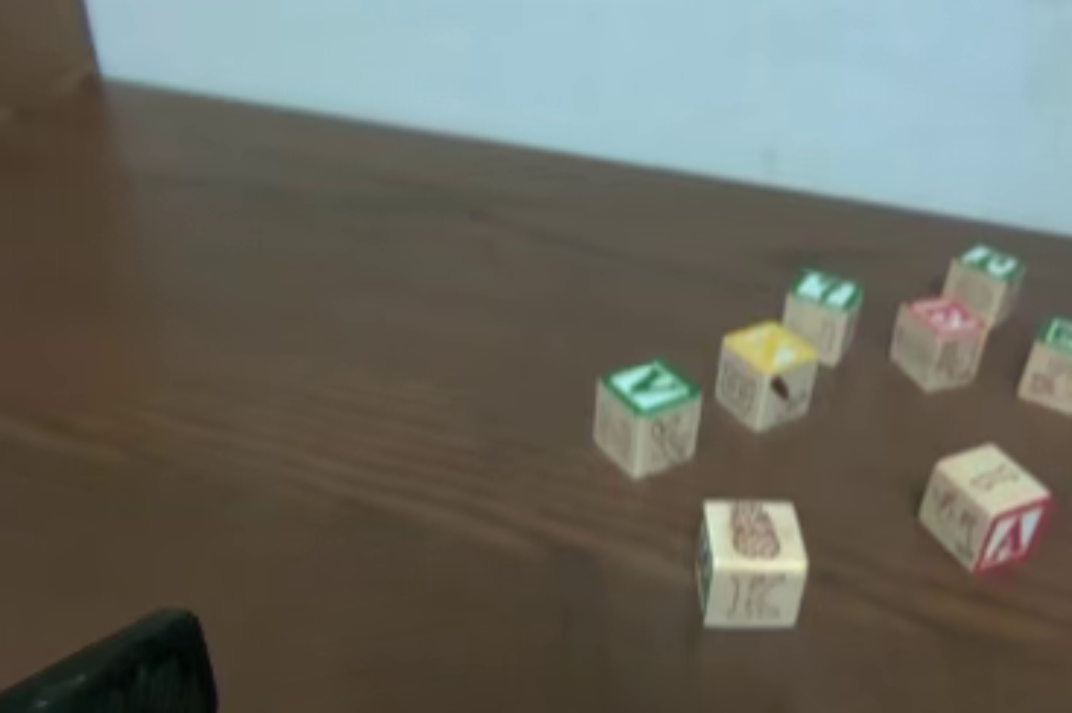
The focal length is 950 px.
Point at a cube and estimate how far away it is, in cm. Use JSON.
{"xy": [755, 562], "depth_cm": 29.3}
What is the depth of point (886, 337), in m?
0.471
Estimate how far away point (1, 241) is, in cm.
47.8
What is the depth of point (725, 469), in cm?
37.6
